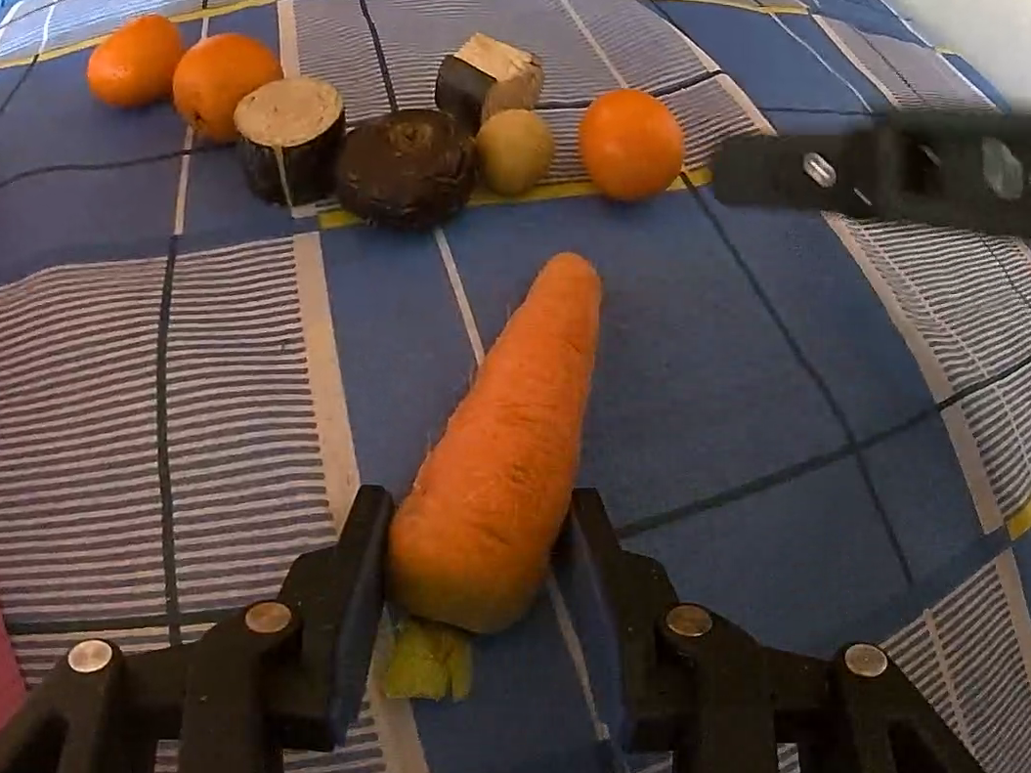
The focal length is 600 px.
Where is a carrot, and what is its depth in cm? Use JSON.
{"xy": [471, 536], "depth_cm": 9.9}
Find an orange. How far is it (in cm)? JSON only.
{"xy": [628, 135], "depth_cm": 16.9}
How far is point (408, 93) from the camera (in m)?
0.215
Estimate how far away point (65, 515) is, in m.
0.113
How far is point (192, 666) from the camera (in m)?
0.063
